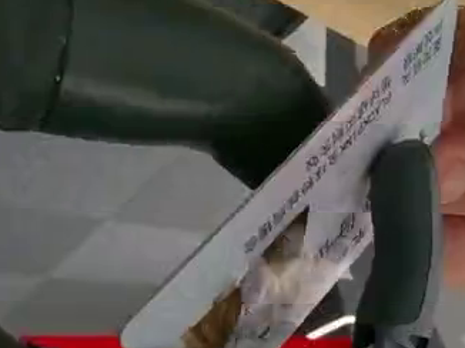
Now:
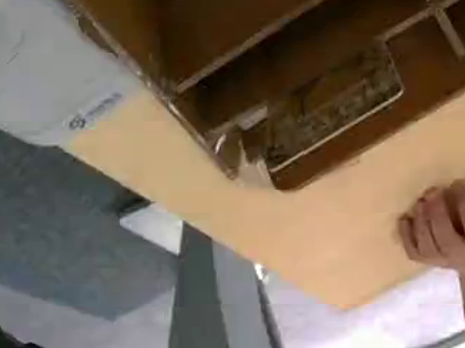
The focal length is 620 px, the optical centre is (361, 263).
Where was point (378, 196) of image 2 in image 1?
out of view
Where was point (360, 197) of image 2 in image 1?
out of view
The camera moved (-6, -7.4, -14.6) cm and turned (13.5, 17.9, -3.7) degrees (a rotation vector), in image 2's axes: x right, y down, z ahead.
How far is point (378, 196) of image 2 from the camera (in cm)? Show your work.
Same point in image 1: out of view, so can't triangulate
Depth by eye ≈ 56.8 cm
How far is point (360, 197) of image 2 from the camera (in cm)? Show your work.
Same point in image 1: out of view, so can't triangulate
Depth by eye ≈ 55.7 cm
